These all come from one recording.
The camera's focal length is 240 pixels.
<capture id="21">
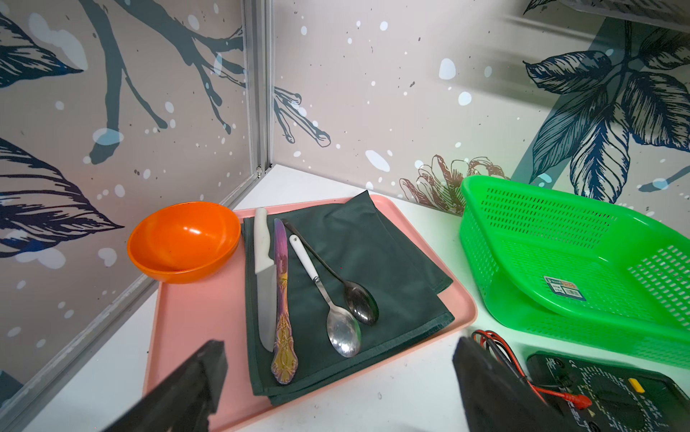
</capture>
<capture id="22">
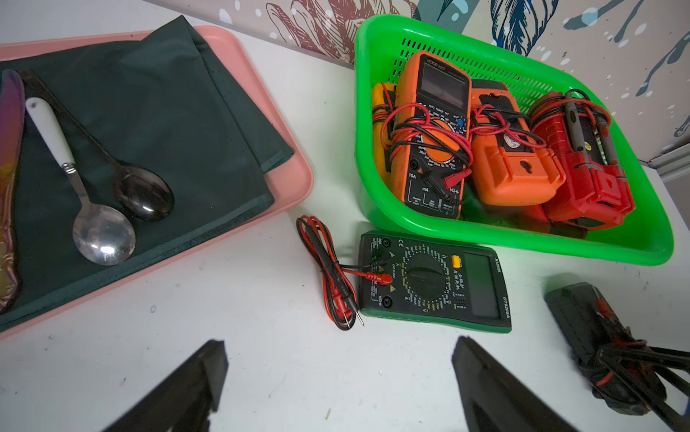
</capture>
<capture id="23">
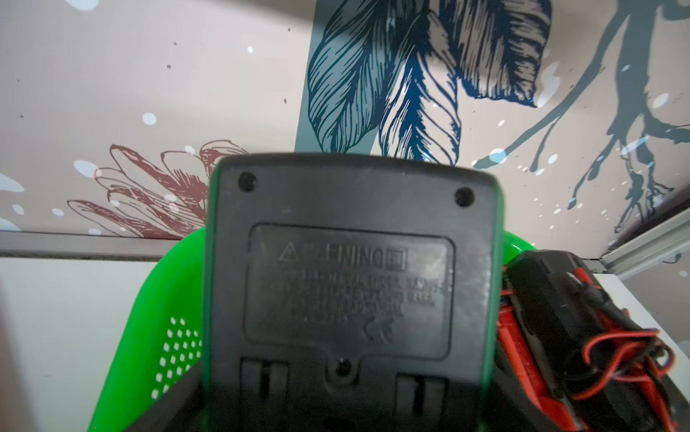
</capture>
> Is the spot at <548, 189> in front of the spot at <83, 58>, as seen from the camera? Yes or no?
no
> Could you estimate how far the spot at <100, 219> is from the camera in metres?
approx. 0.264 metres
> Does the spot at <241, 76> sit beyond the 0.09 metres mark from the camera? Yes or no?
yes
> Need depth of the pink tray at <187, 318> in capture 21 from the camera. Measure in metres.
approx. 0.264 metres
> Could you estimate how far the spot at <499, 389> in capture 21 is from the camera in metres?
approx. 0.070 metres
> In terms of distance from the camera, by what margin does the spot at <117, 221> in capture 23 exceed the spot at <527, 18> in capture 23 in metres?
approx. 0.064 metres
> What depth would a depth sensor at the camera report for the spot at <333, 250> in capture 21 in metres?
approx. 0.367 metres
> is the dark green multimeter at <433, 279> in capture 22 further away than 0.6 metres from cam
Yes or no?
no
